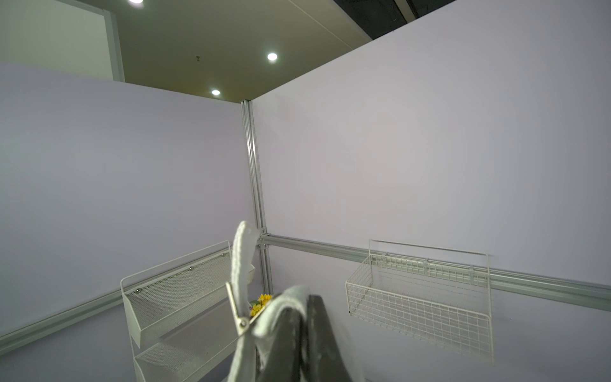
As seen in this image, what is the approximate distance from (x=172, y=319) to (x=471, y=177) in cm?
76.6

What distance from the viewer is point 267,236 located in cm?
91.3

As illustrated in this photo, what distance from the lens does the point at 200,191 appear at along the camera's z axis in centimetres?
74.3

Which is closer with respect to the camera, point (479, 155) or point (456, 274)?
point (479, 155)

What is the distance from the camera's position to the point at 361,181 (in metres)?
0.628

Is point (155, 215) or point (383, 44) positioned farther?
point (155, 215)

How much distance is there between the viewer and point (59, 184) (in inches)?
19.26

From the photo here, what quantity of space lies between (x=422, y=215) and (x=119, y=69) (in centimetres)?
103.9

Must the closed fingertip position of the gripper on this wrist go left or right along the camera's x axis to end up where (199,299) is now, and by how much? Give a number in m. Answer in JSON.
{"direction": "left", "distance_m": 0.277}

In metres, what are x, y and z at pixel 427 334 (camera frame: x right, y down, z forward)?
(0.335, 0.367, 0.569)

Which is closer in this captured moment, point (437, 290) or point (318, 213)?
point (437, 290)

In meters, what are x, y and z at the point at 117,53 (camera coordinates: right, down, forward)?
(-0.625, -0.422, 0.724)

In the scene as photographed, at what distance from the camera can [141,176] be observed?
61.0cm

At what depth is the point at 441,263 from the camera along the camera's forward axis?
1.691ft

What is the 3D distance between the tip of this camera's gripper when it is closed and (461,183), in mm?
528

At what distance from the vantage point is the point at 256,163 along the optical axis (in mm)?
905

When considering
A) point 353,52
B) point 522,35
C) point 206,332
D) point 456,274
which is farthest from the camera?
point 206,332

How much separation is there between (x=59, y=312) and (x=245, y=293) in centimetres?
68.9

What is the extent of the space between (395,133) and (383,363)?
0.646m

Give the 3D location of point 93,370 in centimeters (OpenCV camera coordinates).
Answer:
(-50.6, 41.6, 51.8)

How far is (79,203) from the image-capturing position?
513 millimetres

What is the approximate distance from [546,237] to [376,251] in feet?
1.120

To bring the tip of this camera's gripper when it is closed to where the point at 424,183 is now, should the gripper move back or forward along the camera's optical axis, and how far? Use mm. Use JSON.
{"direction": "forward", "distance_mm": 429}

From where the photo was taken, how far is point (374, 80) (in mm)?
570

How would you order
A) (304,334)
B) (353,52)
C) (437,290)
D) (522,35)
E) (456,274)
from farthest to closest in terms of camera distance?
(353,52), (437,290), (456,274), (522,35), (304,334)

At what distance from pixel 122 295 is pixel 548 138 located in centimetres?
99.3

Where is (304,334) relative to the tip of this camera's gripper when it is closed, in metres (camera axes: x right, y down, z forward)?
(0.000, -0.001, -0.018)
